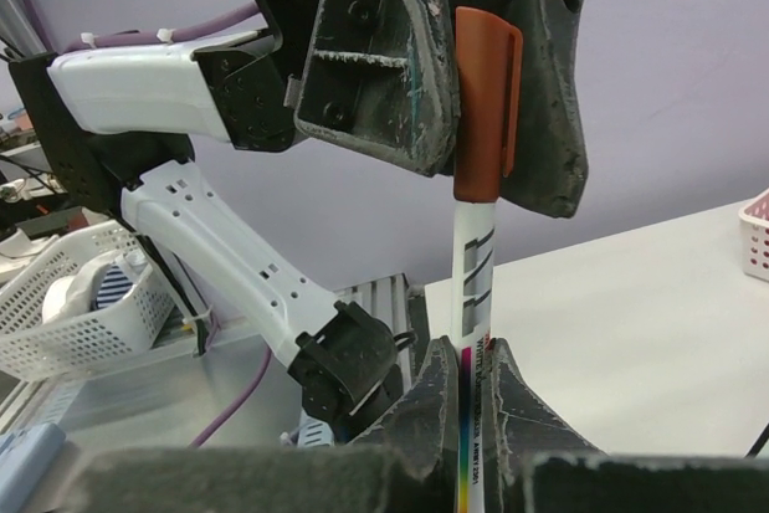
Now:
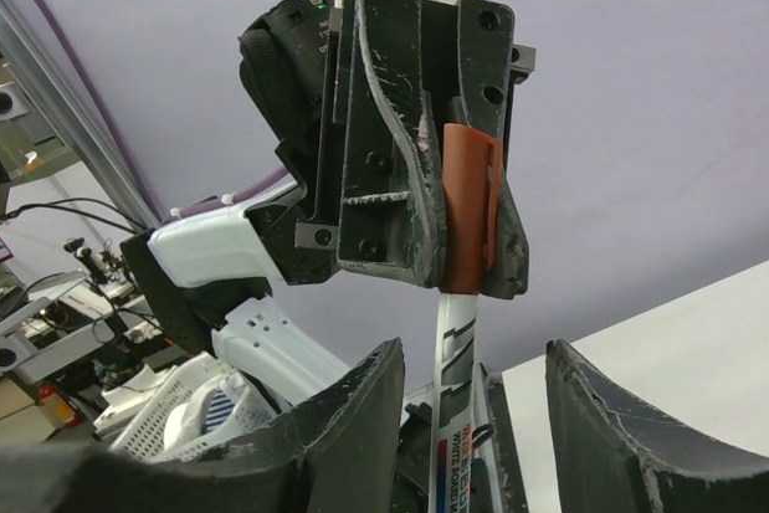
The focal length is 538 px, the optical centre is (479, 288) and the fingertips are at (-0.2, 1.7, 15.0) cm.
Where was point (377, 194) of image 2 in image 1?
[361, 53]
